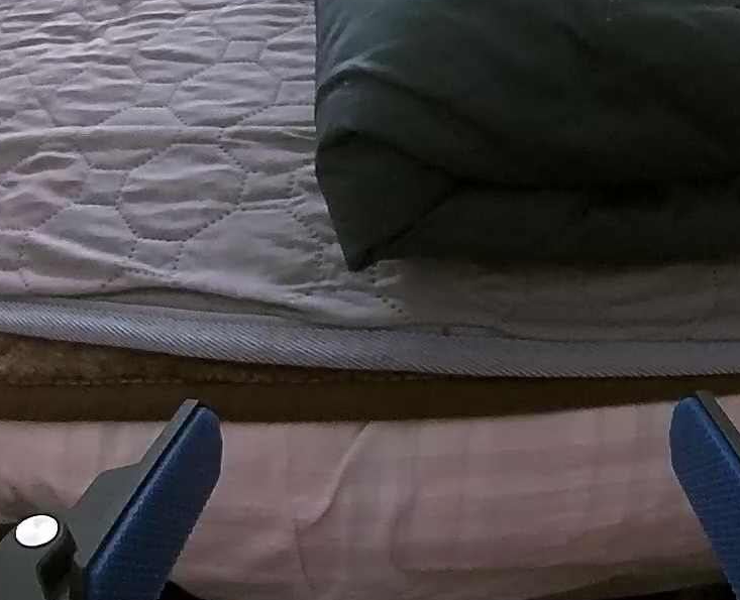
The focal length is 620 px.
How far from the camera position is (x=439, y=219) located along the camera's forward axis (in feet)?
0.587

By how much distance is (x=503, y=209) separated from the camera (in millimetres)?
179

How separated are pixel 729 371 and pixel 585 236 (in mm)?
76

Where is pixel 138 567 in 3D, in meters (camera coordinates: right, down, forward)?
(-0.035, 0.039, 0.080)

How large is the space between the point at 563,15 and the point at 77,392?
0.200 metres

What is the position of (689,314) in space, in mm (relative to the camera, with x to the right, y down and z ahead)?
(114, 7, 200)

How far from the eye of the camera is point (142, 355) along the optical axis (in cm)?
20.7

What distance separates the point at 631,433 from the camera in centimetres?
19.4

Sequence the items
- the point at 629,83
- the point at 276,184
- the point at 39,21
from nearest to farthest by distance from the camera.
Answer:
1. the point at 629,83
2. the point at 276,184
3. the point at 39,21

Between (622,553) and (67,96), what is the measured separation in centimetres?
32.8

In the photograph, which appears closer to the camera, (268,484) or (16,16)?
(268,484)

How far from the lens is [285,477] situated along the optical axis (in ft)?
0.656

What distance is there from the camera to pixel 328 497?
7.81 inches

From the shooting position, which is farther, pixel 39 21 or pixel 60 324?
pixel 39 21

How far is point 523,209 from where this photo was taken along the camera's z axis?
179mm

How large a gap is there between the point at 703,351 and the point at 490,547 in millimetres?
102

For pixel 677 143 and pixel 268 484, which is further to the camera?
pixel 268 484

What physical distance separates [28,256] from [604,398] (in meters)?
0.226

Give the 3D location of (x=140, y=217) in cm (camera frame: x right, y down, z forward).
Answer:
(-9.2, -3.1, 23.2)

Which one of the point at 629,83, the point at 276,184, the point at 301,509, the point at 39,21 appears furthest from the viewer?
the point at 39,21

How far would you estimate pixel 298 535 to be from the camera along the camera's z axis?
200 millimetres

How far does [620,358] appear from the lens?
196mm

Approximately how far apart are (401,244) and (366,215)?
0.049 ft
